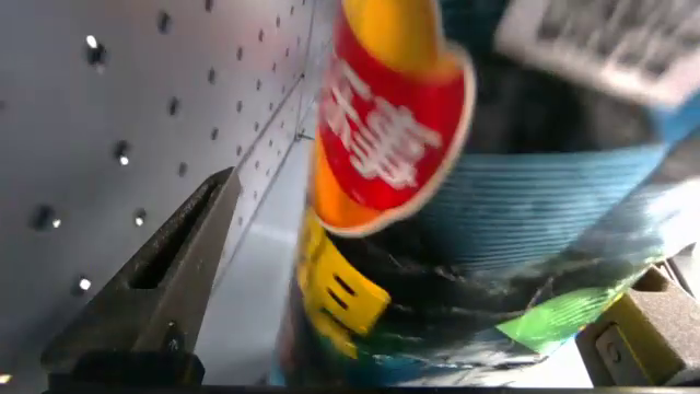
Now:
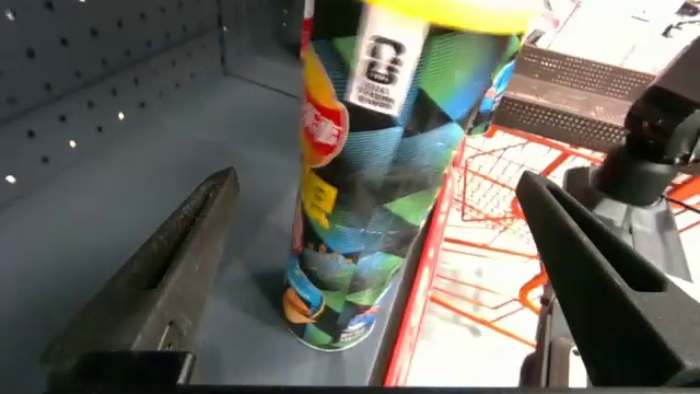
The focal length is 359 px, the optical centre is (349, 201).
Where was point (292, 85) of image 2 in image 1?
hidden
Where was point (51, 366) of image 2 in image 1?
on the gripper
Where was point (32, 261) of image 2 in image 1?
out of view
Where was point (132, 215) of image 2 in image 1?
out of view
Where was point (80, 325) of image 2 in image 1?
on the gripper
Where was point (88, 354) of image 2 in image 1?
on the gripper
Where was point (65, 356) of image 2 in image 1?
on the gripper
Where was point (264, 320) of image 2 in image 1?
out of view
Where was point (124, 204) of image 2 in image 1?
out of view
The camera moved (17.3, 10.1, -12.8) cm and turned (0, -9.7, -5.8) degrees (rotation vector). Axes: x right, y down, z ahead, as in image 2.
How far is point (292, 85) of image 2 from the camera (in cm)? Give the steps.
In image 1: hidden, so can't triangulate
Depth by eye ≈ 44.4 cm
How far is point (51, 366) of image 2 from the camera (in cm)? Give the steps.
In image 1: it moves with the camera, so can't triangulate
Depth by eye ≈ 6.1 cm
